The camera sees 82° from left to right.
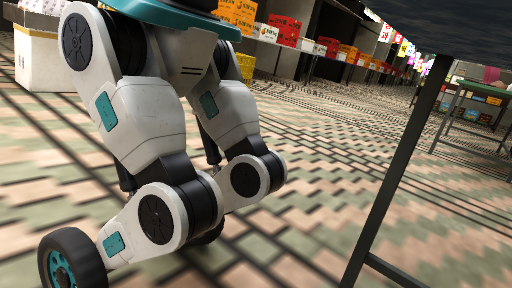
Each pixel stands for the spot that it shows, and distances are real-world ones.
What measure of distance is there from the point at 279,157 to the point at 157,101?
346 millimetres

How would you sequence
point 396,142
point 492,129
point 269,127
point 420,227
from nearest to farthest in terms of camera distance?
point 420,227 → point 269,127 → point 396,142 → point 492,129

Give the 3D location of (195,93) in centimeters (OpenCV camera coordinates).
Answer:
(-15.0, -12.5, 74.0)

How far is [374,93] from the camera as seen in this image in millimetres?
9800

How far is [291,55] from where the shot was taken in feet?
23.754

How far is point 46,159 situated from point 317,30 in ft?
34.597

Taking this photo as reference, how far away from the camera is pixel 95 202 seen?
1081mm

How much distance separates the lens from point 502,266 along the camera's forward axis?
1350mm

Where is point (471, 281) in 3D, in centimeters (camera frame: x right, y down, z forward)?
(85.6, 54.6, 118.3)

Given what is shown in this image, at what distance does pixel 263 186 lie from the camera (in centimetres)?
67.8

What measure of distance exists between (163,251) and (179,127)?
0.213 metres

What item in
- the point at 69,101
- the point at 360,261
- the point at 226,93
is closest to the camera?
the point at 226,93

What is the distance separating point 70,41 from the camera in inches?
20.85

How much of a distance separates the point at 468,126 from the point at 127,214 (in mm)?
8352

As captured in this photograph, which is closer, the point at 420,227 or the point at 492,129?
the point at 420,227

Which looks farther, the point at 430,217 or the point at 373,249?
the point at 430,217

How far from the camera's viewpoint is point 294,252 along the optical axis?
108.7 centimetres

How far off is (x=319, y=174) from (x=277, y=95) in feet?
9.006

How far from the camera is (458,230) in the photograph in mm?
1592

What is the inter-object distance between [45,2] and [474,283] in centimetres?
284.3

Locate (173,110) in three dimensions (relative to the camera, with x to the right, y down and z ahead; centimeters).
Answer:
(-14.9, -6.1, 53.8)

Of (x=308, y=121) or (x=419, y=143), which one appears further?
(x=419, y=143)

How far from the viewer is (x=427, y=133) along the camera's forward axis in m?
4.498
